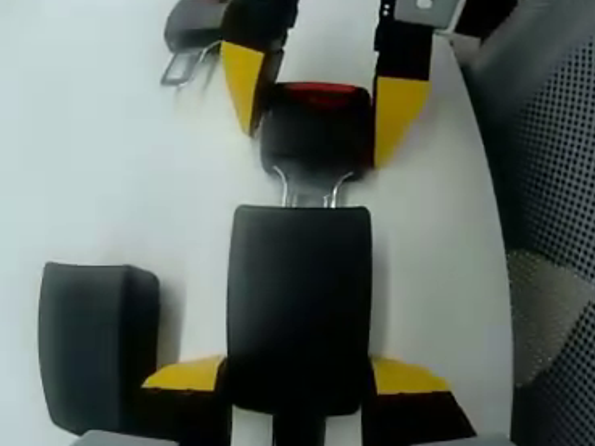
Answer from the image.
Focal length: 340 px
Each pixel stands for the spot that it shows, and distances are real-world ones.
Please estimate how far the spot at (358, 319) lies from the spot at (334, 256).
0.9 inches
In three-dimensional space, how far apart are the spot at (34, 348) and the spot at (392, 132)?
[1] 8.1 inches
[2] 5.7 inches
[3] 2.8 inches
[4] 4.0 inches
[1] 8.1 inches
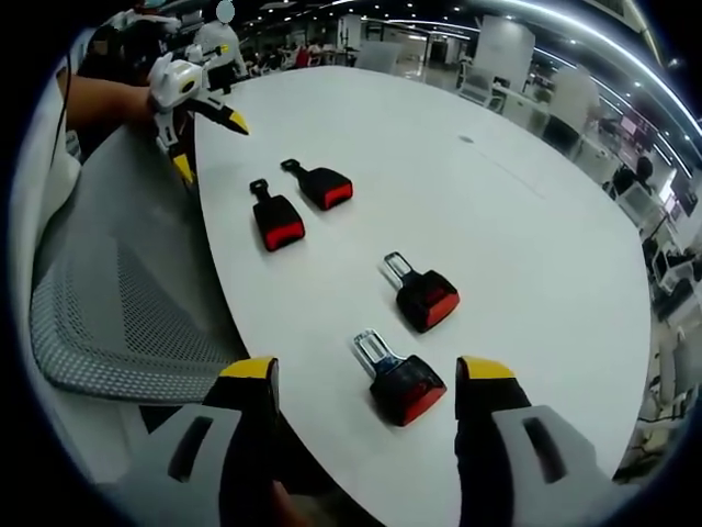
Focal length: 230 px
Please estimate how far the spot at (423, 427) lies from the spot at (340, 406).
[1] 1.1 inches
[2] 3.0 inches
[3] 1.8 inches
[2] 3.0 inches
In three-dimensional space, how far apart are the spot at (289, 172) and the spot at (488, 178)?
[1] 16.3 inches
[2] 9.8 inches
[1] 16.3 inches
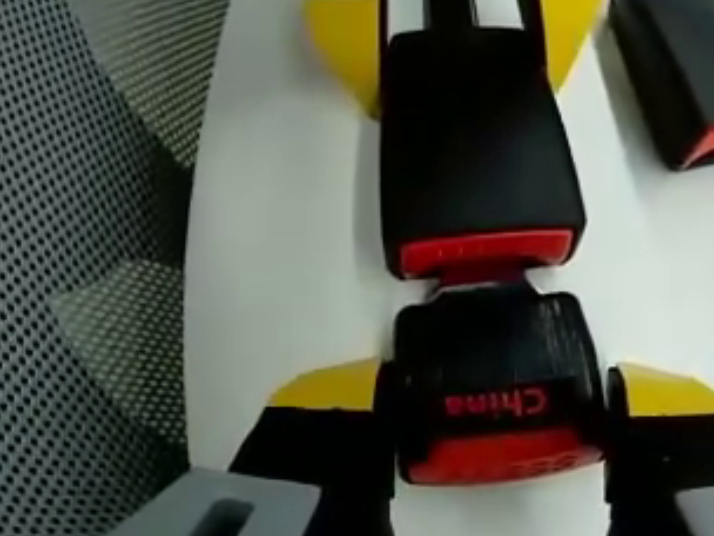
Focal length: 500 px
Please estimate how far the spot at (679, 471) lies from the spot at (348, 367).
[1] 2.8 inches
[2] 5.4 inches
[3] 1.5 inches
[1] 2.8 inches
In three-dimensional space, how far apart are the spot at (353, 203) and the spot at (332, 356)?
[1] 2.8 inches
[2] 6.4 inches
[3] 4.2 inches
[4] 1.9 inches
[4] 1.9 inches
